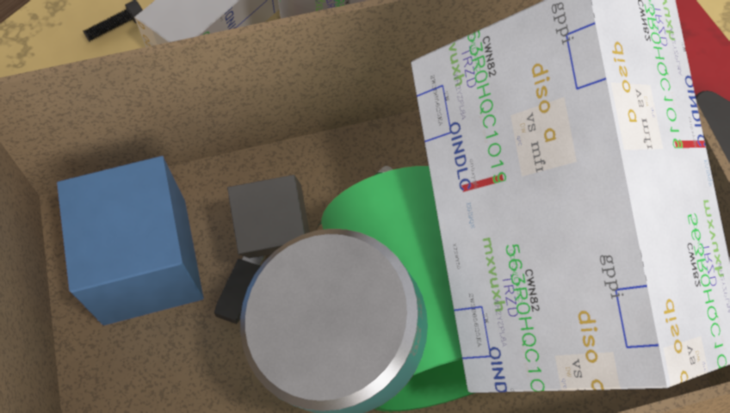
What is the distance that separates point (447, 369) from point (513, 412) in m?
0.049

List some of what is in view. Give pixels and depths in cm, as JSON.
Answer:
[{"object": "plug", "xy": [237, 289], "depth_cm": 52.0}, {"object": "block", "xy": [128, 241], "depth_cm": 48.0}]

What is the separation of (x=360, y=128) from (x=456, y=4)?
120 mm

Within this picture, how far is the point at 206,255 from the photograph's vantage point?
0.540m

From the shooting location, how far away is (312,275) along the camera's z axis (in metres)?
0.397

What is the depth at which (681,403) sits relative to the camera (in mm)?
378

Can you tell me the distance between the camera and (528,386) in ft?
1.203

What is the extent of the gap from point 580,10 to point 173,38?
1.052 feet

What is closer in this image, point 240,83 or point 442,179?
point 442,179

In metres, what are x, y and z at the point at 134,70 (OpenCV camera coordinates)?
(-0.129, -0.076, 0.477)

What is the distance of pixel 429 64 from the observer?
40.1 cm

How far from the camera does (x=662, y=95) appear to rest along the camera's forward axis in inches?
13.94

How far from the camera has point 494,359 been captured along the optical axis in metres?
0.380

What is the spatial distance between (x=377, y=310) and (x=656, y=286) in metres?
0.122

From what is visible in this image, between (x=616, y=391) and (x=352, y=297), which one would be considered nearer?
(x=352, y=297)

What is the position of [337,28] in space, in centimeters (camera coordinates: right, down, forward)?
(-1.6, -10.2, 49.1)

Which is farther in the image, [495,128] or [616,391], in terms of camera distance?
[616,391]

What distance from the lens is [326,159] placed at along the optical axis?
0.572m
